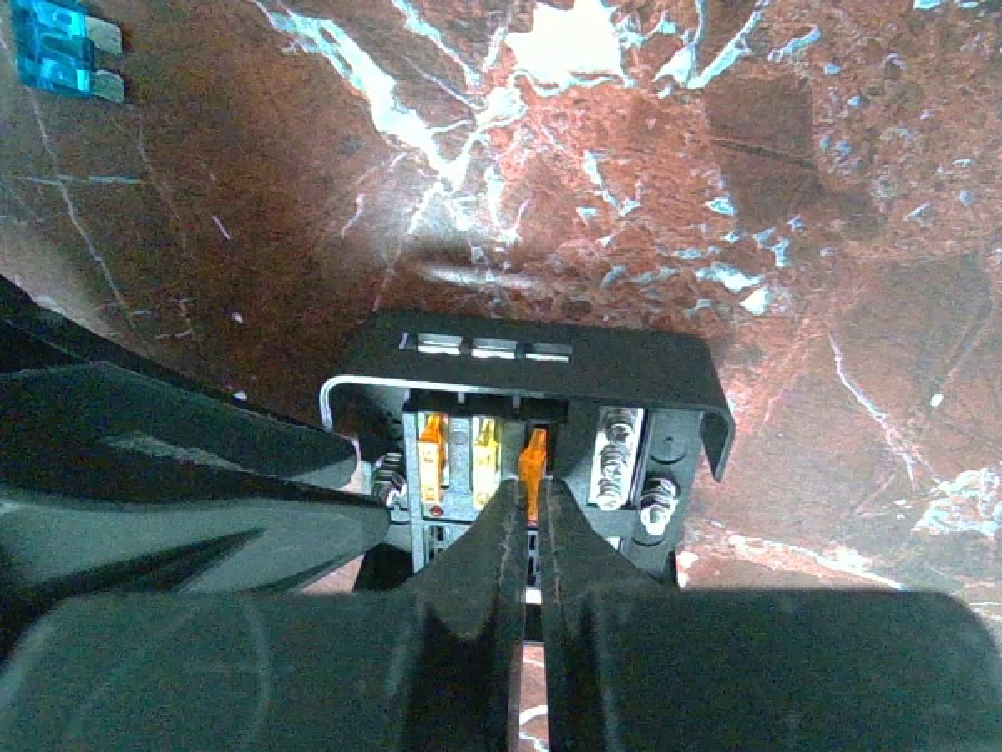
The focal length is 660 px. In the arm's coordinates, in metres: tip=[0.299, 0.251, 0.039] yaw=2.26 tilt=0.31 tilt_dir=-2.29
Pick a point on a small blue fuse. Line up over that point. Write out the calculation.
Small blue fuse: pixel (57, 37)
Going straight down, the gripper lands at: (516, 467)
Gap right in the picture ~ -0.090 m
Gap up in the picture ~ 0.087 m
Picture right, in the arm's axes = (cos(yaw), sin(yaw)) = (cos(2.26), sin(2.26)) = (-0.636, 0.772)
Picture up, in the arm's axes = (-sin(yaw), cos(yaw)) = (-0.772, -0.636)
Move = gap right * picture right + gap up * picture up = -0.090 * (-0.636, 0.772) + 0.087 * (-0.772, -0.636) = (-0.010, -0.125) m
Goal = tip + move = (0.299, 0.251) + (-0.010, -0.125) = (0.289, 0.126) m
Length of the move = sqrt((-0.010)**2 + (-0.125)**2) = 0.125 m
Lined up to begin with (within 0.02 m)? 0.125 >= 0.02, so no
